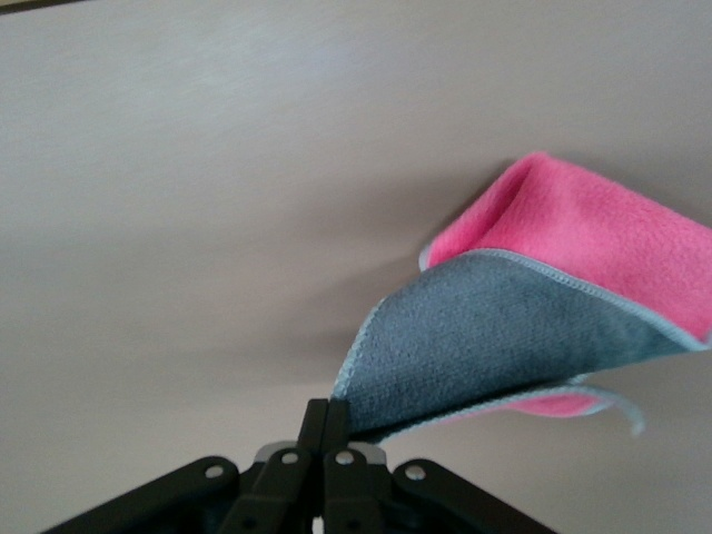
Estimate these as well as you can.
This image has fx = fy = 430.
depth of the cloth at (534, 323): 18 cm
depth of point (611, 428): 26 cm
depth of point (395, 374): 16 cm
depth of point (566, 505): 28 cm
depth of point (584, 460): 26 cm
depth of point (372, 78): 20 cm
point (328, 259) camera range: 23 cm
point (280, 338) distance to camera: 25 cm
